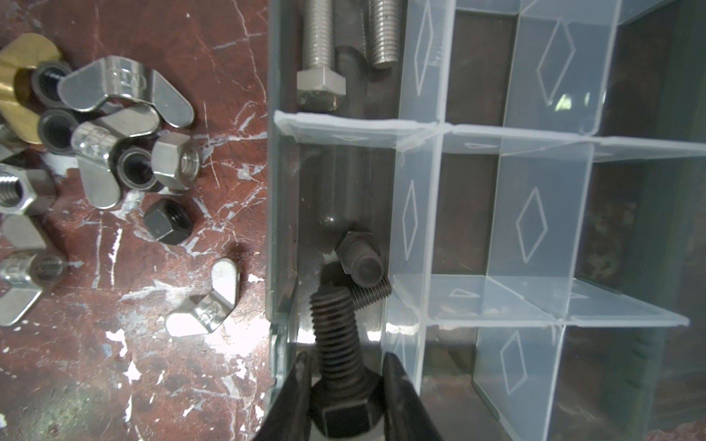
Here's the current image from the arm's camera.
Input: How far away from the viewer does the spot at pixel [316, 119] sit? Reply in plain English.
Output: In camera coordinates, the spot at pixel [316, 119] has a depth of 9.2 cm.
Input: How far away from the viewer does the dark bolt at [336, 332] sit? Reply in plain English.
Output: In camera coordinates, the dark bolt at [336, 332] has a depth of 8.4 cm.
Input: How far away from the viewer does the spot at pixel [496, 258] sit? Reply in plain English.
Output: In camera coordinates, the spot at pixel [496, 258] has a depth of 15.4 cm.
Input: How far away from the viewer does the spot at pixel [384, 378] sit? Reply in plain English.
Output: In camera coordinates, the spot at pixel [384, 378] has a depth of 8.3 cm.
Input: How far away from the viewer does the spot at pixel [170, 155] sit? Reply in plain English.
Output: In camera coordinates, the spot at pixel [170, 155] has a depth of 11.9 cm.
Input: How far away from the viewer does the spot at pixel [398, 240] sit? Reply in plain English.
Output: In camera coordinates, the spot at pixel [398, 240] has a depth of 14.1 cm.
